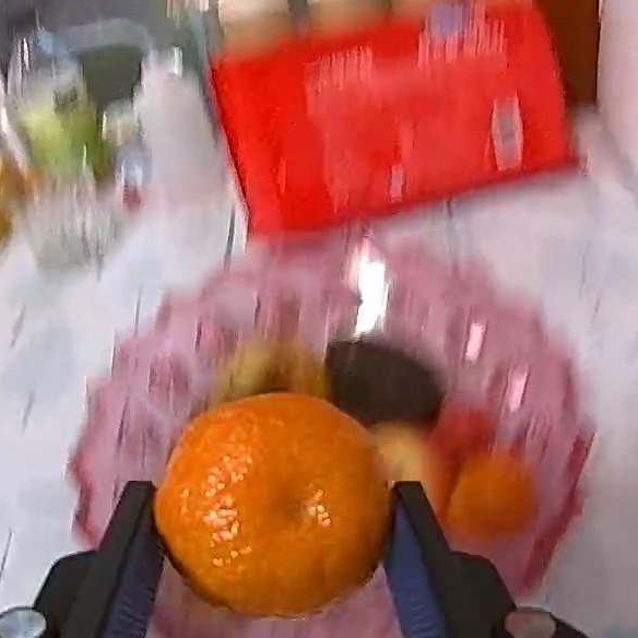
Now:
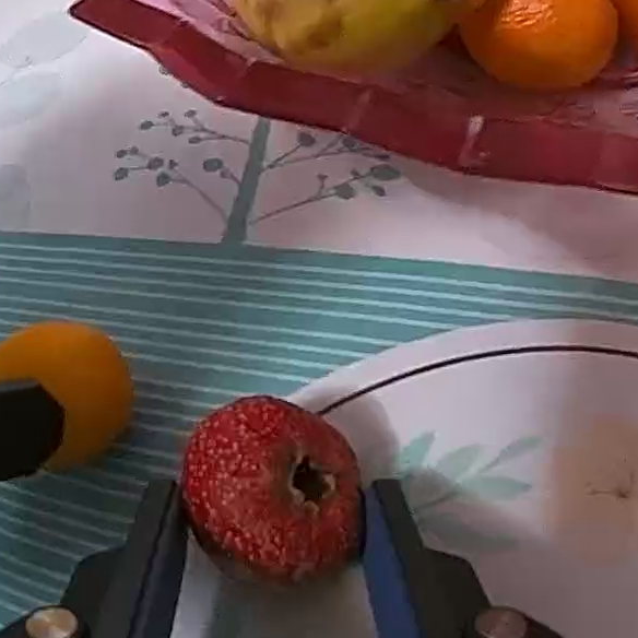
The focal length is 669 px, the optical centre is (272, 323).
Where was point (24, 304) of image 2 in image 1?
out of view
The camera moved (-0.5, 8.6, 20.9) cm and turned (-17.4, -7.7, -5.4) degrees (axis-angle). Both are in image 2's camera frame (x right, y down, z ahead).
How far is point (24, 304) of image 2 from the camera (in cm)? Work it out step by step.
In image 1: out of view, so can't triangulate
Depth by eye ≈ 17.6 cm
